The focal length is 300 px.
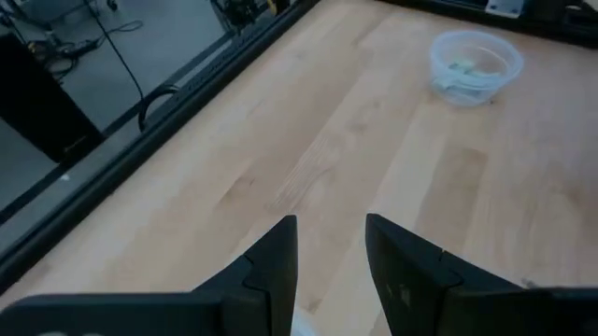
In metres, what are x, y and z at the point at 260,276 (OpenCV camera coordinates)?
(-0.009, 0.022, 0.063)

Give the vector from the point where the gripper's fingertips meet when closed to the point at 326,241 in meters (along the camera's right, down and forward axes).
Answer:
(0.014, 0.049, 0.186)

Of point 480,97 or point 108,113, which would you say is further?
point 108,113

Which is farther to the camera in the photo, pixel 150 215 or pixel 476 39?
pixel 476 39

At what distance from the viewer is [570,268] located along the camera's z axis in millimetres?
271

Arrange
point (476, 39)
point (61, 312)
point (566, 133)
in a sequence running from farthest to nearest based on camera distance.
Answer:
point (476, 39) → point (566, 133) → point (61, 312)

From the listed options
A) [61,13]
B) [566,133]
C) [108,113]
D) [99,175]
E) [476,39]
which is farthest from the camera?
[61,13]

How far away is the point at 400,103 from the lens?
405mm

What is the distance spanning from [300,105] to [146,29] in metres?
2.426

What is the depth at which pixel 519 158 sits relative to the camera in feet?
1.130

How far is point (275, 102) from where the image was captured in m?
0.415

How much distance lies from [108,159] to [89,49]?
7.730ft

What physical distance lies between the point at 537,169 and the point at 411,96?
170 mm

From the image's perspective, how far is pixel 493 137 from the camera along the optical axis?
0.365m

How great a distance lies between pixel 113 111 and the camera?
1.755 metres

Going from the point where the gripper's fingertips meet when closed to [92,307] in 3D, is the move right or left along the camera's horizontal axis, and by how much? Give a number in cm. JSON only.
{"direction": "left", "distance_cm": 3.4}

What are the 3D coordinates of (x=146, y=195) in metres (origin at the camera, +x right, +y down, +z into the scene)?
(-0.172, 0.027, 0.334)

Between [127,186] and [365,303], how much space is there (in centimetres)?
28.3

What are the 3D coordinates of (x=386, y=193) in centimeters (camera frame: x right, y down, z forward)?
(9.1, 2.4, 32.4)

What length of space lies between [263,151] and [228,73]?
0.150 m

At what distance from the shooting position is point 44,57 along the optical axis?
2.037 metres

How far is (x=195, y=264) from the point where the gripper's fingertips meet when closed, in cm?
22.0

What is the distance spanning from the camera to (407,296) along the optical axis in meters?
0.073

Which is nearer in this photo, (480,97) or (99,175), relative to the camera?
(99,175)

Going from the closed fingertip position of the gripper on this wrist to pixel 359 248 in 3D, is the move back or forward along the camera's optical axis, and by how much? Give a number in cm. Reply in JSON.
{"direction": "forward", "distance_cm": 18.0}

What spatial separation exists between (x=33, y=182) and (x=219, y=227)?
1695mm

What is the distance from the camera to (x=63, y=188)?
1451 millimetres
